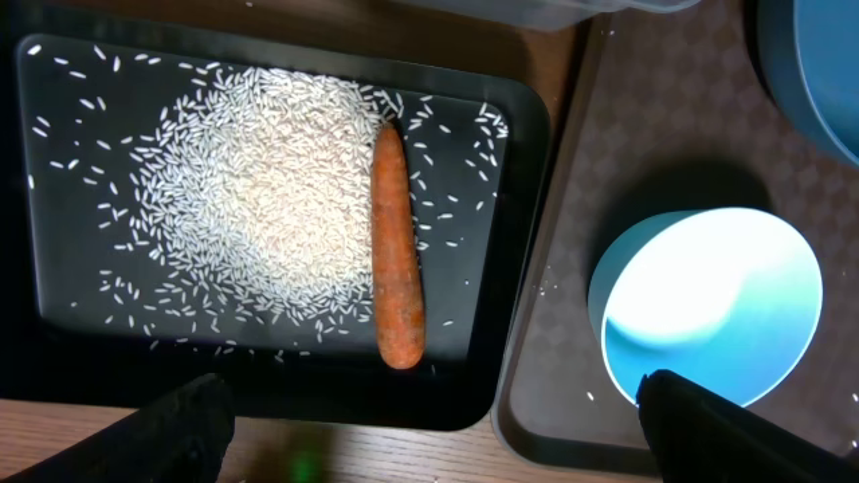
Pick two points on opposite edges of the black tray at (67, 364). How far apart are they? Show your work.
Real span ~ 19.2 cm
Edges: (252, 414), (279, 45)
Apparent span = sqrt((279 - 252)**2 + (414 - 45)**2) = 370 px
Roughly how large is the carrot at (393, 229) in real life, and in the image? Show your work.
Real span ~ 13.0 cm
Edges: (387, 125), (403, 367)
Apparent span = sqrt((403 - 387)**2 + (367 - 125)**2) = 243 px
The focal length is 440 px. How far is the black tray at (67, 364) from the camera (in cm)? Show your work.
Depth = focal length * real span / apparent span = 440 * 19.2 / 370 = 22.8 cm
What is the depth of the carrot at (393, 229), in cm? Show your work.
Depth = focal length * real span / apparent span = 440 * 13.0 / 243 = 23.5 cm
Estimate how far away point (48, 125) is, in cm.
21.7
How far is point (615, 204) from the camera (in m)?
0.25
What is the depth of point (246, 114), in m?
0.22
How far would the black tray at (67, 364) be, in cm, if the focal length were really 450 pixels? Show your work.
Depth = focal length * real span / apparent span = 450 * 19.2 / 370 = 23.4 cm
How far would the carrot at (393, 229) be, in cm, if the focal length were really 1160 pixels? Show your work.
Depth = focal length * real span / apparent span = 1160 * 13.0 / 243 = 62.1 cm
